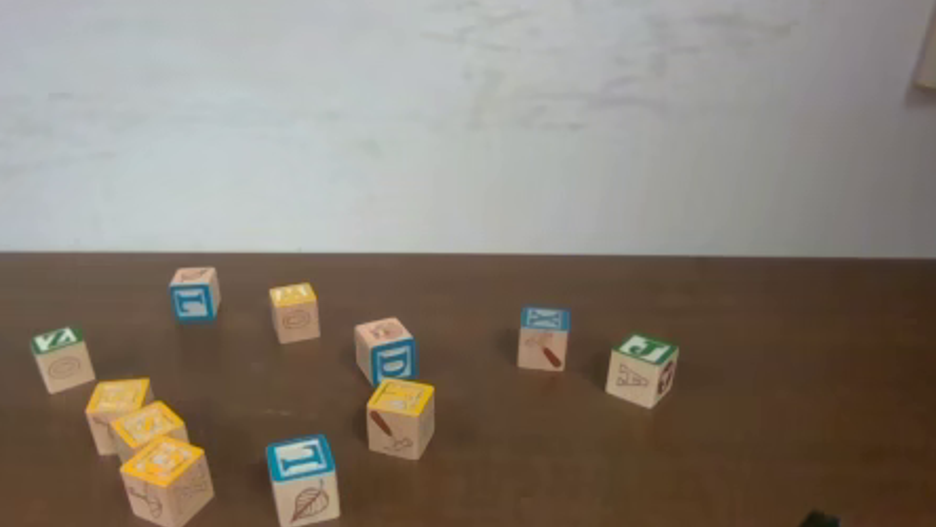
Question: what is distance of the block at 298,456 to the camera
Answer: 336 mm.

Question: will need to grip the block at 298,456, how wide is it
Answer: 31 mm.

